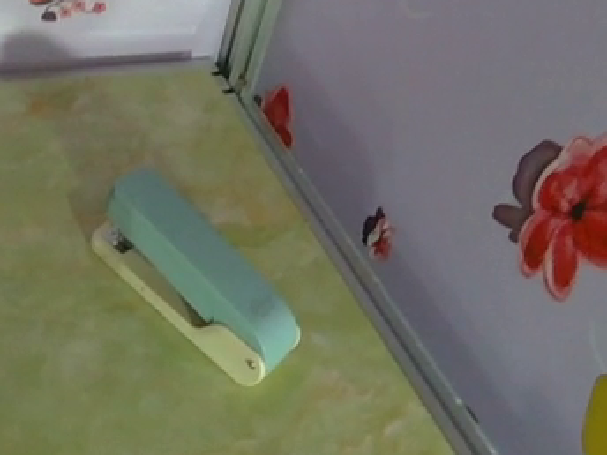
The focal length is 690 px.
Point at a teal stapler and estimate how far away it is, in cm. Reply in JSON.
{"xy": [193, 275], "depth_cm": 41.2}
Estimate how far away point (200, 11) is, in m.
0.675
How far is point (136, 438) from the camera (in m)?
0.381
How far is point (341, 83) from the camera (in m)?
0.596
